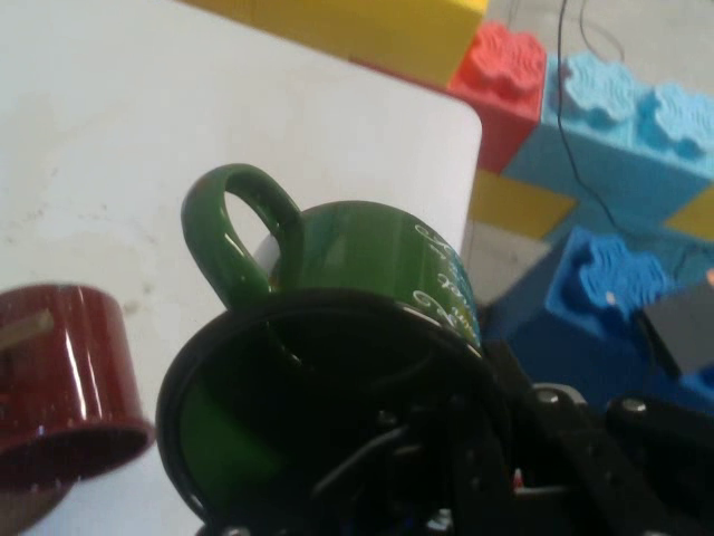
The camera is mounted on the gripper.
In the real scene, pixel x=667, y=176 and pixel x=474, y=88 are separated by 0.39 metres, point to point.
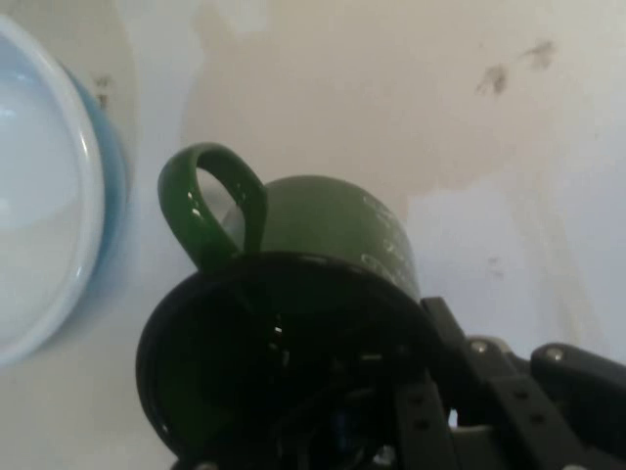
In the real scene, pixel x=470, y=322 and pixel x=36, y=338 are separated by 0.18 metres, point to point.
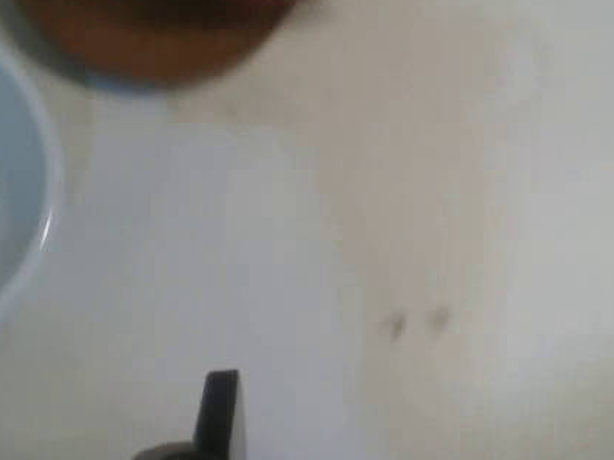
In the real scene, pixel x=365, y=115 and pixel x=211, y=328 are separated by 0.13 metres, point to point.
